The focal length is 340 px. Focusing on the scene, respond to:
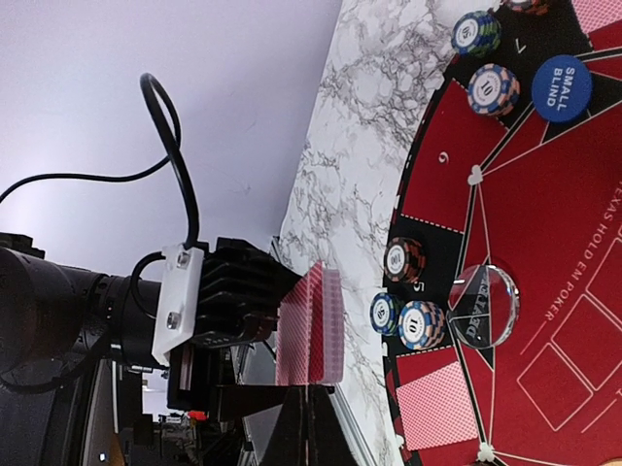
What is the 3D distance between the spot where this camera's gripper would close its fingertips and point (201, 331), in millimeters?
47

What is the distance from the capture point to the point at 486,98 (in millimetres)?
207

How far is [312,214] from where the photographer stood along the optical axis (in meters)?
0.557

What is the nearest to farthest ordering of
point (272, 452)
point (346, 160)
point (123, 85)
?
1. point (272, 452)
2. point (346, 160)
3. point (123, 85)

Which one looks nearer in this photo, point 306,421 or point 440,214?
point 306,421

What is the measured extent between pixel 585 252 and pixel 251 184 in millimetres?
630

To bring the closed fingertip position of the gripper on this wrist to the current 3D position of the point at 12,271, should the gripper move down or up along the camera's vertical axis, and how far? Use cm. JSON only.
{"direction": "up", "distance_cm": 3.5}

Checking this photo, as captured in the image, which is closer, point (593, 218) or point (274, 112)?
point (593, 218)

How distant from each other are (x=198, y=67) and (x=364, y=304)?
50.7 centimetres

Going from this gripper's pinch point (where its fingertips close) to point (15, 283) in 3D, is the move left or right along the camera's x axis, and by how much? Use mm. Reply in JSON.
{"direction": "left", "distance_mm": 118}

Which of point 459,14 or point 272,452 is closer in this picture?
point 272,452

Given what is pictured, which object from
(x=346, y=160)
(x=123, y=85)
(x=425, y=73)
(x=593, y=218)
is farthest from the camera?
(x=123, y=85)

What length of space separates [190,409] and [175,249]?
0.297ft

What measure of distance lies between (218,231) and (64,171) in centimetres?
37.3

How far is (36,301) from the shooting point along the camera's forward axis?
0.348ft

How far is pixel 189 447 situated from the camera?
2605 millimetres

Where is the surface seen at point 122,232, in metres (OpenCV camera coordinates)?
(-0.403, 0.005, 0.679)

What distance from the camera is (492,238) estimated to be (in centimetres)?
21.5

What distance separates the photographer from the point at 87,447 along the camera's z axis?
3.785 metres

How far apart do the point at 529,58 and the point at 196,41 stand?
55.1cm

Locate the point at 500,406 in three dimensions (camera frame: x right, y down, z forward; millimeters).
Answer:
(134, 120, 180)

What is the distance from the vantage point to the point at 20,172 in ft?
1.792

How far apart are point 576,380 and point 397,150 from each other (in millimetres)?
277

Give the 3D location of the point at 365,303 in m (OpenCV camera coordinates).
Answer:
(0.071, 0.082, 0.368)

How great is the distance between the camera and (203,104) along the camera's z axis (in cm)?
59.6

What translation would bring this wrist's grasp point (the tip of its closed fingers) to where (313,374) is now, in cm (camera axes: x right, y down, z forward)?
(0.4, 2.1, 6.5)

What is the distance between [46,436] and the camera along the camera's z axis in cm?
332.9
